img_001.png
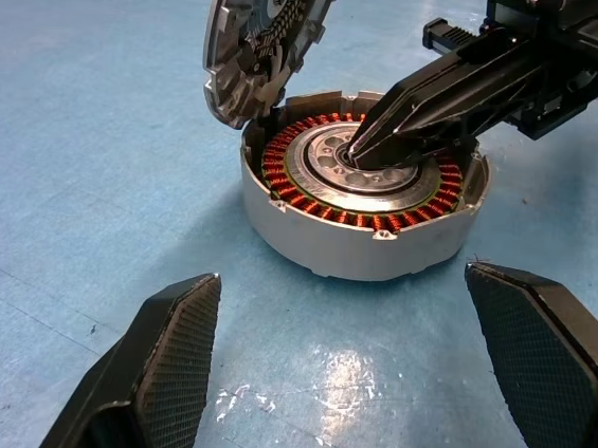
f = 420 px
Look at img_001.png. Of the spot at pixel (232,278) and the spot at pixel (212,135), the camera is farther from the spot at pixel (212,135).
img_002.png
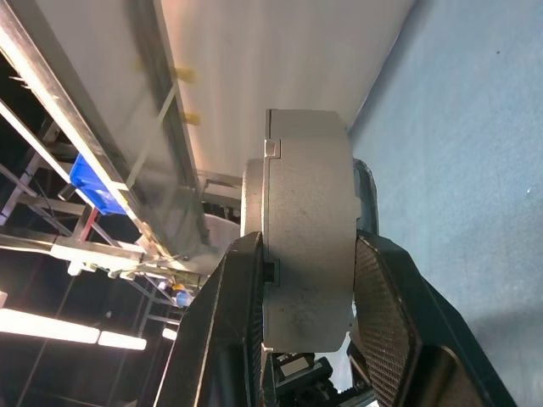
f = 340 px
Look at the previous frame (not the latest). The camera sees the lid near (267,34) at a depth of thirteen centimetres.
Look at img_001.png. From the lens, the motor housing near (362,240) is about twelve centimetres away.
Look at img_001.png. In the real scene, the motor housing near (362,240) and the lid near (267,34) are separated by seven centimetres, point to point.
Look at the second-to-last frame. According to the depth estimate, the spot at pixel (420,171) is fifteen centimetres from the camera.
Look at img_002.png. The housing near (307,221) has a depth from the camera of nine centimetres.
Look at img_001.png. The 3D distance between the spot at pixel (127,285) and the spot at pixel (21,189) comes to seven centimetres.
